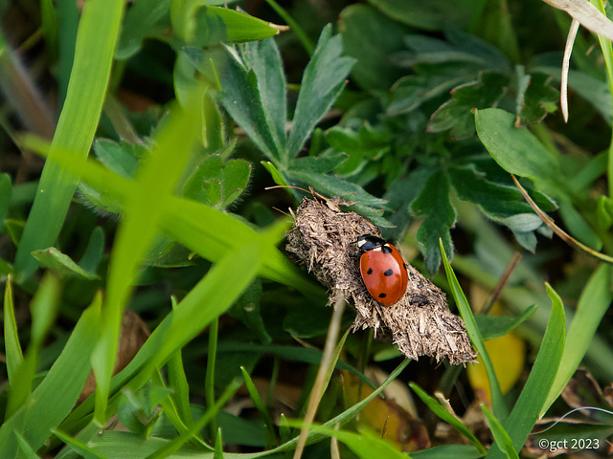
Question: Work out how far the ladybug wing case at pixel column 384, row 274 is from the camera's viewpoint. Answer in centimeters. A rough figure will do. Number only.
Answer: 6

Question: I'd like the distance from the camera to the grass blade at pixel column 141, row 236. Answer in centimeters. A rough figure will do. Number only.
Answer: 5

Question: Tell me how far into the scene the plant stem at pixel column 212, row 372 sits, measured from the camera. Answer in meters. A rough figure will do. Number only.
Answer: 0.07

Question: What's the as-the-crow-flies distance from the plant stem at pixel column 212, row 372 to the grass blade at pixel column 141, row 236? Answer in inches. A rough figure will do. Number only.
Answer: 1

